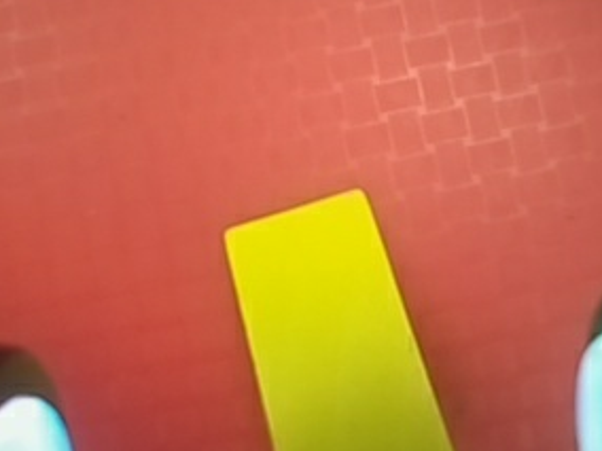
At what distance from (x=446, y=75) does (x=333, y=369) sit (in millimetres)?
65

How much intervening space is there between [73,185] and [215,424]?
0.056 metres

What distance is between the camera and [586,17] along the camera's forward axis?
0.145 metres

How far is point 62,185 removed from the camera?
0.478 ft

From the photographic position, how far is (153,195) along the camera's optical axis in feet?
0.477

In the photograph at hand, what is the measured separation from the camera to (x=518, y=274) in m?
0.144

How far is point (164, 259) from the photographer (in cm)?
14.5

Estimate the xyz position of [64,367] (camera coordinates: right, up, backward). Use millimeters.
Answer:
(-48, -29, -145)

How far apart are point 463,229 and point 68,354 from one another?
0.275 ft

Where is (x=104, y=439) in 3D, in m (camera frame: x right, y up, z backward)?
(-0.039, -0.043, -0.145)

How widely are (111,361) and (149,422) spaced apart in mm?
14

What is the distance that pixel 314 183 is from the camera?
145mm

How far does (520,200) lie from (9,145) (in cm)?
10.7

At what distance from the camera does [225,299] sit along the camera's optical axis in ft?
0.476

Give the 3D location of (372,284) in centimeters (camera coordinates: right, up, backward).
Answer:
(1.3, -1.1, -13.3)

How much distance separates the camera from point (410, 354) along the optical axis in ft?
0.423

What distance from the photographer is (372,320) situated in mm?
131

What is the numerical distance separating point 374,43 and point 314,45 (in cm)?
1.3
